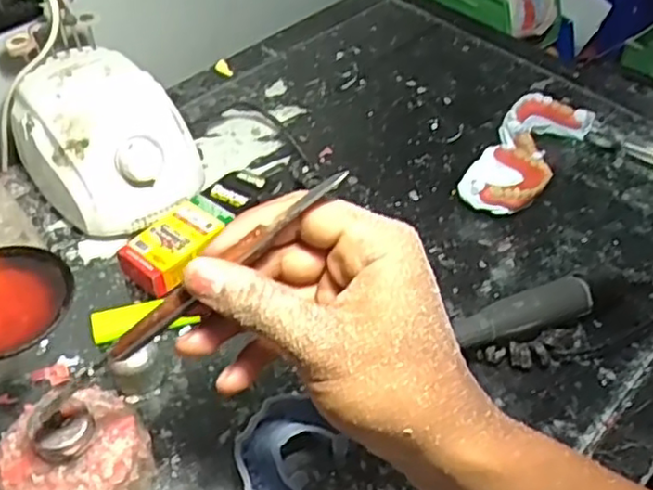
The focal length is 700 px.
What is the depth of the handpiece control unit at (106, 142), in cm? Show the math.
Opposite edges: (48, 57), (153, 221)
Physical size ≈ 14.6 cm
Size in pixels = sqrt((153 - 48)^2 + (221 - 57)^2) = 195 px
Distance from the camera = focal length * physical size / size in pixels = 700 * 14.6 / 195 = 52.4 cm
